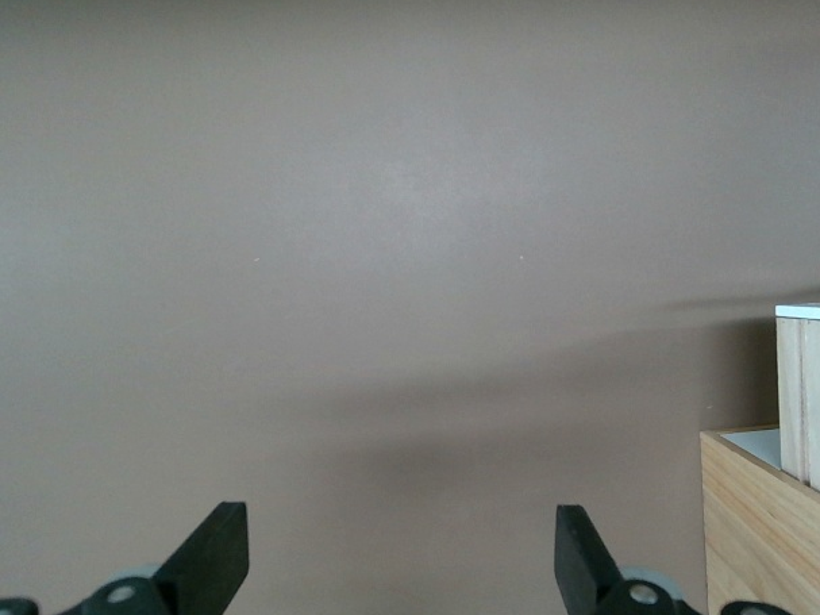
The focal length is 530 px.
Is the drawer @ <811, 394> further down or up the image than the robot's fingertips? Up
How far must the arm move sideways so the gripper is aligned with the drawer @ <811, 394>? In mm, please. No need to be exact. Right by 304 mm
